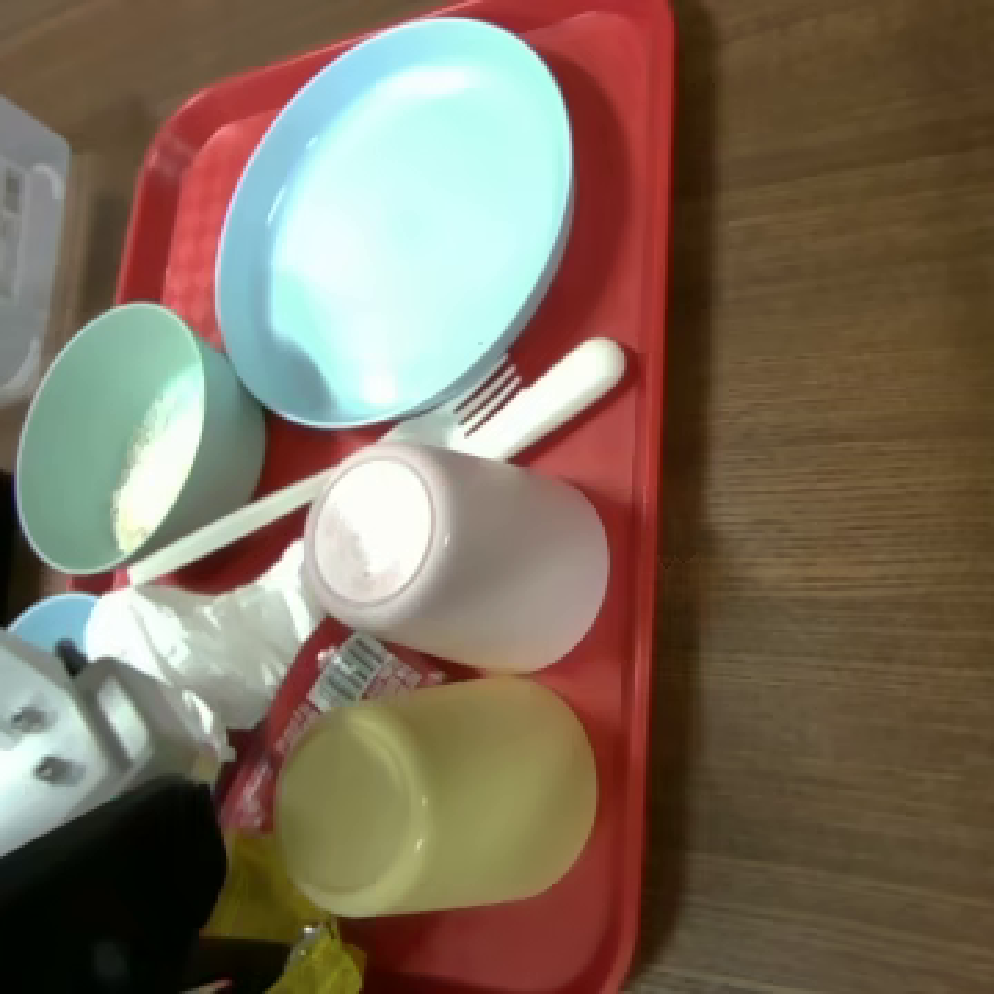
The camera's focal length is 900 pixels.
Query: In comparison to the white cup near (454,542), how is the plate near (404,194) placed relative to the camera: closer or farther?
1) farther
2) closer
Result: 1)
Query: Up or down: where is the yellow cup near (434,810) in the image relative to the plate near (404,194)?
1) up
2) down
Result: 2)
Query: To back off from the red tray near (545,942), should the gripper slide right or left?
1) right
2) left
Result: 1)
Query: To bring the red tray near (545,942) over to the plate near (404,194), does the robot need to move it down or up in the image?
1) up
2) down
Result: 1)
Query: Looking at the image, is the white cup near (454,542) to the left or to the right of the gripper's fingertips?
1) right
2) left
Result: 2)
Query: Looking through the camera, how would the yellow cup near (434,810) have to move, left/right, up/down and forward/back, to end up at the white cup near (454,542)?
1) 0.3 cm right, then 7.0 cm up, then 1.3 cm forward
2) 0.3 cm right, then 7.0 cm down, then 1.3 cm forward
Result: 1)
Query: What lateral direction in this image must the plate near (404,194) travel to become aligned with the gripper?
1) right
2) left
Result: 1)
